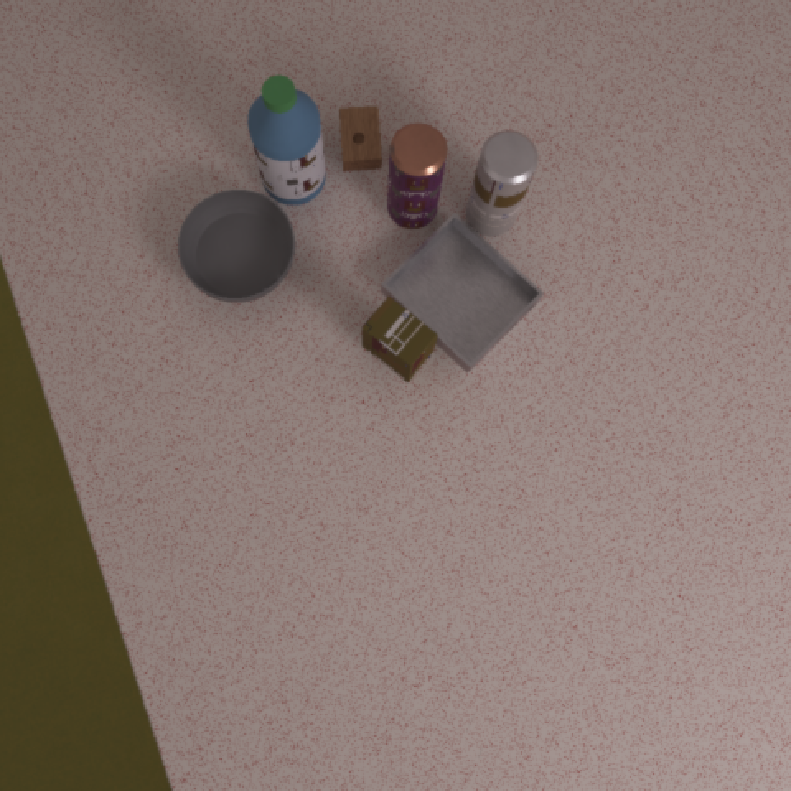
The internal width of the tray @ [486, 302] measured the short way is 0.101 m.
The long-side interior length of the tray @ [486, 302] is 0.117 m.
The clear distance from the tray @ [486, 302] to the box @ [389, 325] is 0.009 m.
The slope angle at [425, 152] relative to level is 0 degrees.
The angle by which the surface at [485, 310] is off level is 0 degrees.
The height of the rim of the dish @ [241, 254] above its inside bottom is 0.028 m.
